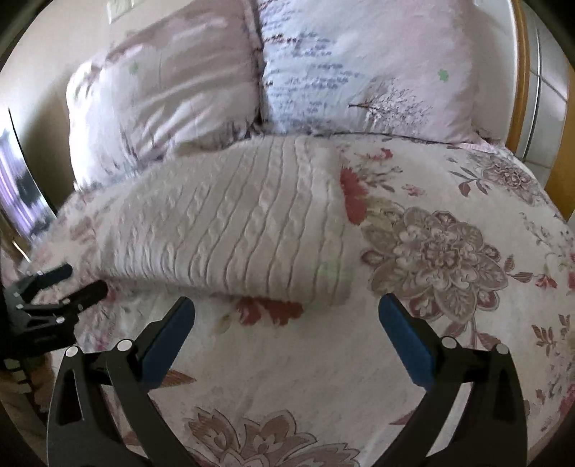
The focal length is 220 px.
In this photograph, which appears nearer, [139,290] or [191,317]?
[191,317]

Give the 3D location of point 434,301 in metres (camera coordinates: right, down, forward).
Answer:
(0.110, 0.050, 0.132)

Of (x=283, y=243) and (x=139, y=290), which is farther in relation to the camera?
(x=139, y=290)

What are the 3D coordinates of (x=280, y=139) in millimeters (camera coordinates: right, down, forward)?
(-7, -113, 245)

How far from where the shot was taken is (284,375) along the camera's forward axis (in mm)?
116

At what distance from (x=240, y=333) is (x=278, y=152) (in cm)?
17.4

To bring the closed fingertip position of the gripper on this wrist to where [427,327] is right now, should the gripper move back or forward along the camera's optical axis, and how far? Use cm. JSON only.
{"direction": "back", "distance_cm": 5.9}

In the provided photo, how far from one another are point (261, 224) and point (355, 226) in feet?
0.310

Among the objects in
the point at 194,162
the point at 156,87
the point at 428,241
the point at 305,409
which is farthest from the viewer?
the point at 156,87

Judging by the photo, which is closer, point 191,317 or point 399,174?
point 191,317

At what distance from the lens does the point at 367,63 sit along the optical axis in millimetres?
241

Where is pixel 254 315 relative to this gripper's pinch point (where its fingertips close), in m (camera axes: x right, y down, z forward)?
(-0.024, 0.020, 0.019)

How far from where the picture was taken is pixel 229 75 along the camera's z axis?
289 millimetres

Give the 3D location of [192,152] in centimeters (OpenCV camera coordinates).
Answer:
(-16.1, -14.3, 33.7)

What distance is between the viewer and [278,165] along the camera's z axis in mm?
201

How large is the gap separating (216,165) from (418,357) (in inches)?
8.86

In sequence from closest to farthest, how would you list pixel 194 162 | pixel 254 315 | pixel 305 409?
1. pixel 305 409
2. pixel 254 315
3. pixel 194 162

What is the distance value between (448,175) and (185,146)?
0.416 meters

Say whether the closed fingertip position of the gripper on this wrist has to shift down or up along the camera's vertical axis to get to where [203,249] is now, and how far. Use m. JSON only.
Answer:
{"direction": "up", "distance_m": 0.027}

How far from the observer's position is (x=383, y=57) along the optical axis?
0.228 m

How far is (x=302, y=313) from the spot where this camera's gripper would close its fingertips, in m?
0.026

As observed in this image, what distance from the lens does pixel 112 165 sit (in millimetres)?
344

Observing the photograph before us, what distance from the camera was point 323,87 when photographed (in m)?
0.284

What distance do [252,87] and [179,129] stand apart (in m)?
0.145

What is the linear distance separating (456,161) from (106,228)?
1.611 ft

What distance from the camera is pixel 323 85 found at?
28.2cm

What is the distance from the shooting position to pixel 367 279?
156 mm
